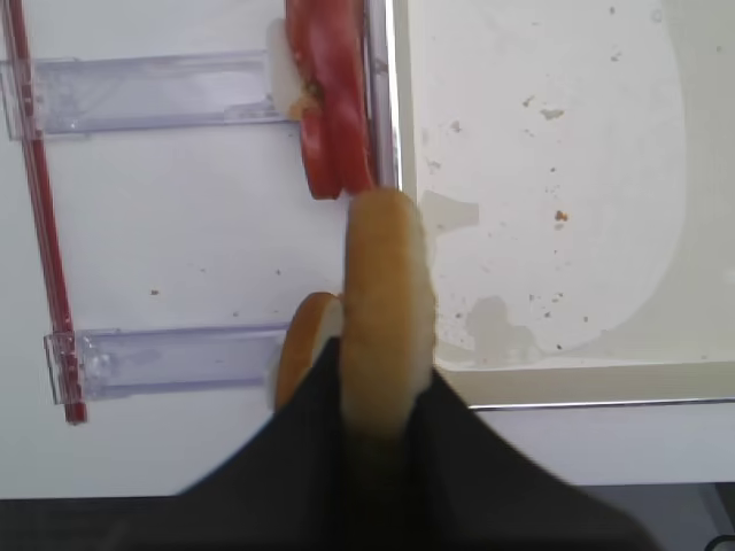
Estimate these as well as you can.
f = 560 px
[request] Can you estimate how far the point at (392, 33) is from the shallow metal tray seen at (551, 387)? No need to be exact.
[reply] It comes to 19 centimeters.
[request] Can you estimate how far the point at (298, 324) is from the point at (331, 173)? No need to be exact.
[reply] It comes to 6 centimeters.
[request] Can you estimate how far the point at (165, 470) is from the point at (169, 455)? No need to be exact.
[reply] It comes to 1 centimeter.
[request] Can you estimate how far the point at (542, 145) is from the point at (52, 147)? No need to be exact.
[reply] It comes to 25 centimeters.
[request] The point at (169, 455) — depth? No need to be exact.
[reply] I'd say 32 centimeters.
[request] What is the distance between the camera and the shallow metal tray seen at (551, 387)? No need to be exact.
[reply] The shallow metal tray seen at (551, 387) sits about 29 centimeters away.
